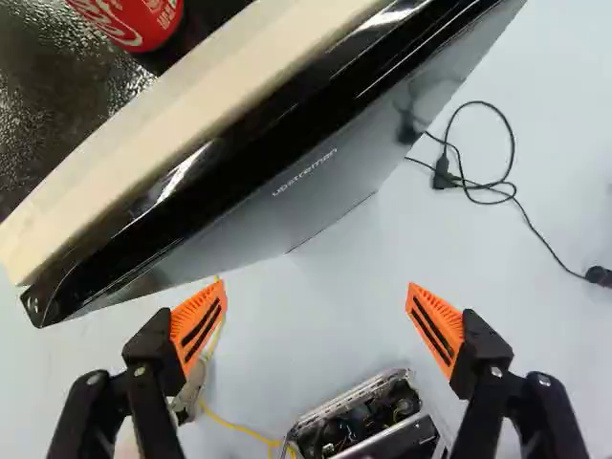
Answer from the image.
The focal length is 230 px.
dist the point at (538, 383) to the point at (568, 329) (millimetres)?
Approx. 1212mm.
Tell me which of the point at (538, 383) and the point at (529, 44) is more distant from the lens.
The point at (529, 44).
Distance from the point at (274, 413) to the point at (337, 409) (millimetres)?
Approx. 281mm.
